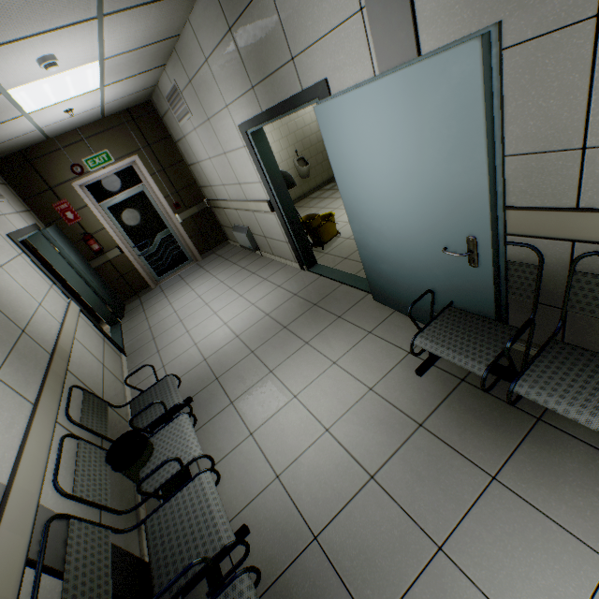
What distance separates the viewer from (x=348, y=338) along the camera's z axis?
10.3ft

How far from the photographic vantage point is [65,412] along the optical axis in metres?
2.23

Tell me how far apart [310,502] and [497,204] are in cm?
218

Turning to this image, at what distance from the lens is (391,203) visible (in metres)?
2.30

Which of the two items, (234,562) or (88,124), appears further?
(88,124)

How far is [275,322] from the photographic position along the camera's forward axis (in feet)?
12.9

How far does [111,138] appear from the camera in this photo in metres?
5.88

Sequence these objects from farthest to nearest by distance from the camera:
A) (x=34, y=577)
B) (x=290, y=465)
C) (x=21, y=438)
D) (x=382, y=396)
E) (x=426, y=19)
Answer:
(x=382, y=396), (x=290, y=465), (x=21, y=438), (x=426, y=19), (x=34, y=577)

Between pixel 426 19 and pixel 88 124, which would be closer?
pixel 426 19

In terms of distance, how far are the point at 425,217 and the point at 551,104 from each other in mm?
830

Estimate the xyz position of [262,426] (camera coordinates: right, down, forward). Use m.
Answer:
(-0.33, 1.13, 2.66)

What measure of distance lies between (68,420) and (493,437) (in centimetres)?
305

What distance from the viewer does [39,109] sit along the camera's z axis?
383cm

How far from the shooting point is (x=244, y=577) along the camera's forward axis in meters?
1.42

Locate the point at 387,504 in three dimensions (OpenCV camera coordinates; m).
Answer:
(0.54, 1.26, 1.83)

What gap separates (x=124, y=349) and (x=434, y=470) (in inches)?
192

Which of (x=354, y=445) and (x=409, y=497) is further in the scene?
(x=354, y=445)

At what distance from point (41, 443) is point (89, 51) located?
3.58m

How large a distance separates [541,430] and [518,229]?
123 cm

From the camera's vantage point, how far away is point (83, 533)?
1587 mm

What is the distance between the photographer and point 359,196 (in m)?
2.58

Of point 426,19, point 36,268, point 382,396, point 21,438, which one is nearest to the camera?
point 426,19

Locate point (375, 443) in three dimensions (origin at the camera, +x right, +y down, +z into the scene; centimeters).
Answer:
(55, 104, 216)
